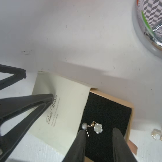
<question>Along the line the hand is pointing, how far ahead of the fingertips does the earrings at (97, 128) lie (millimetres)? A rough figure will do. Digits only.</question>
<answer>20</answer>
